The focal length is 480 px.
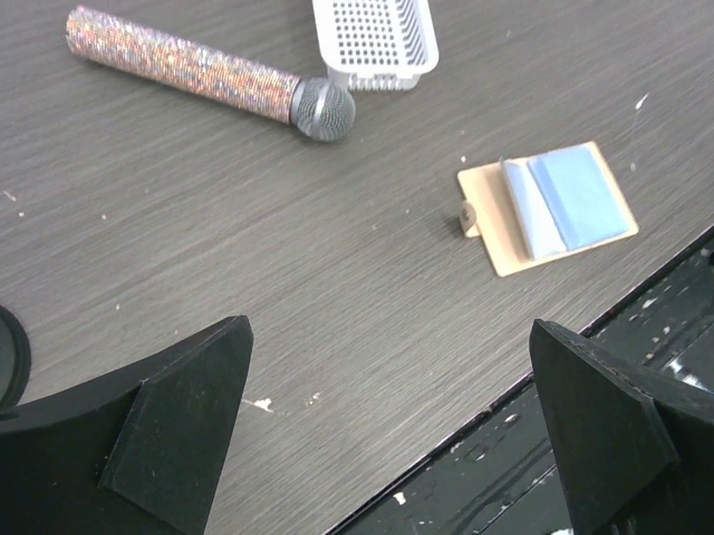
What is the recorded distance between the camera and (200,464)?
4.53 inches

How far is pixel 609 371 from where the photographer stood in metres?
0.094

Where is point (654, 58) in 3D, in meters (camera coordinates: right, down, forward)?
(0.343, -0.241, 0.524)

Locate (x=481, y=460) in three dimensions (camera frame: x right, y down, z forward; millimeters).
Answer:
(96, 149, 361)

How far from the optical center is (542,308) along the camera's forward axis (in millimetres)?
408

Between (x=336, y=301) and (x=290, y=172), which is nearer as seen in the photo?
(x=336, y=301)

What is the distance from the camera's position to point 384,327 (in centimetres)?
38.4

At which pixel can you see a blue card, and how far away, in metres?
[585,195], 0.439 metres

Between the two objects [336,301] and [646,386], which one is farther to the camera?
[336,301]

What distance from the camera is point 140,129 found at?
16.17 inches

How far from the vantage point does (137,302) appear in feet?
1.206

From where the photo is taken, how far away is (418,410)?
0.368 m

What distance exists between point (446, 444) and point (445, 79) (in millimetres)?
340

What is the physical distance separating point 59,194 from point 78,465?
1.225ft

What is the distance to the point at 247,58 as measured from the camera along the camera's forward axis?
447mm

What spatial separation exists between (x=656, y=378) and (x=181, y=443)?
9.9 centimetres

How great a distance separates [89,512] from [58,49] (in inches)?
18.19
